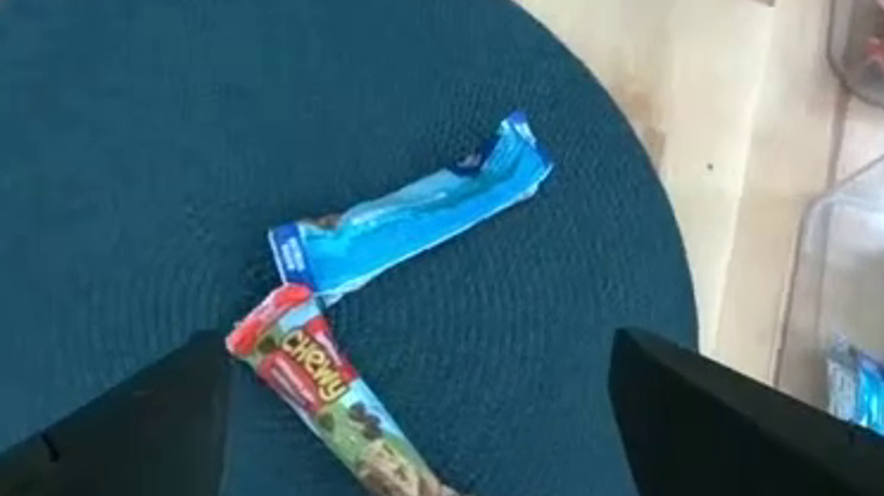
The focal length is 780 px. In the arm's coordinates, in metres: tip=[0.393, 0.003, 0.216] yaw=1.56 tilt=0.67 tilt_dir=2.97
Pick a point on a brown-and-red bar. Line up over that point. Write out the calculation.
Brown-and-red bar: pixel (357, 428)
Going straight down, the gripper lands at: (331, 440)
Gap right in the image ~ 0.010 m
Gap up in the image ~ 0.004 m
Image right, in the arm's axes = (cos(yaw), sin(yaw)) = (cos(1.56), sin(1.56)) = (0.011, 1.000)
Image up, in the arm's axes = (-sin(yaw), cos(yaw)) = (-1.000, 0.011)
Move = gap right * image right + gap up * image up = 0.010 * (0.011, 1.000) + 0.004 * (-1.000, 0.011) = (-0.004, 0.010) m
New position = tip + move = (0.393, 0.003) + (-0.004, 0.010) = (0.389, 0.013) m
Distance to move = sqrt((-0.004)**2 + 0.010**2) = 0.011 m
Lined up before moving (within 0.02 m)? 0.011 < 0.02, so yes
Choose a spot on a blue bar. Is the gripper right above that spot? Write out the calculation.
Blue bar: pixel (407, 221)
Going straight down, the gripper lands at: (331, 440)
Gap right in the image ~ 0.031 m
Gap up in the image ~ 0.089 m
Image right, in the arm's axes = (cos(yaw), sin(yaw)) = (cos(1.56), sin(1.56)) = (0.011, 1.000)
Image up, in the arm's axes = (-sin(yaw), cos(yaw)) = (-1.000, 0.011)
Move = gap right * image right + gap up * image up = 0.031 * (0.011, 1.000) + 0.089 * (-1.000, 0.011) = (-0.089, 0.032) m
New position = tip + move = (0.393, 0.003) + (-0.089, 0.032) = (0.304, 0.035) m
Distance to move = sqrt((-0.089)**2 + 0.032**2) = 0.095 m
Lined up (within 0.02 m)? 0.095 >= 0.02, so no
